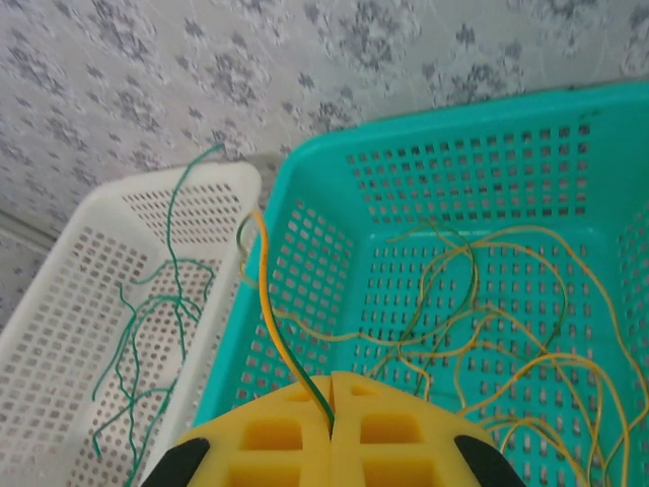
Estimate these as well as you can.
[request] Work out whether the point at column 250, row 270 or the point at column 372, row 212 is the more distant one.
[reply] The point at column 372, row 212.
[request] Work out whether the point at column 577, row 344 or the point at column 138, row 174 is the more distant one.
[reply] The point at column 138, row 174.
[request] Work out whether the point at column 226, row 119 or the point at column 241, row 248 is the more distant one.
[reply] The point at column 226, row 119.
